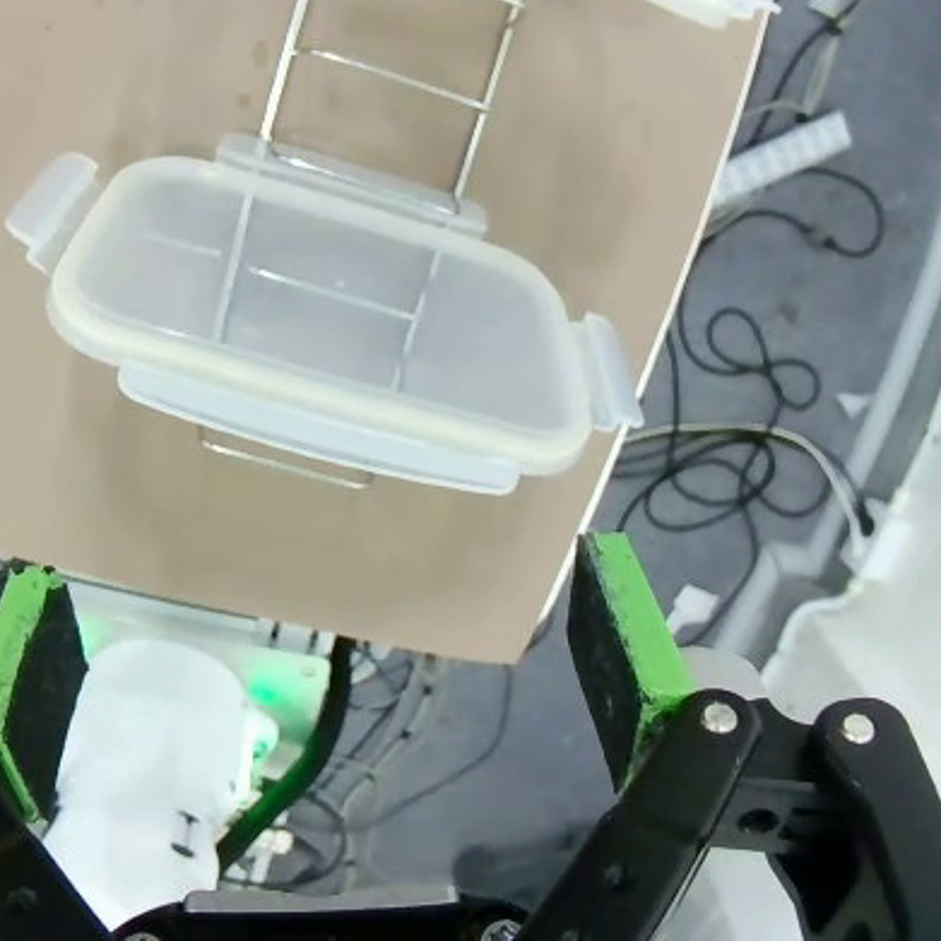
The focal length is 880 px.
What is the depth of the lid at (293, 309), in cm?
30.7
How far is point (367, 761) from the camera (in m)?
1.61
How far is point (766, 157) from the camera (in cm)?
123.6
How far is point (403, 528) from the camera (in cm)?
44.9
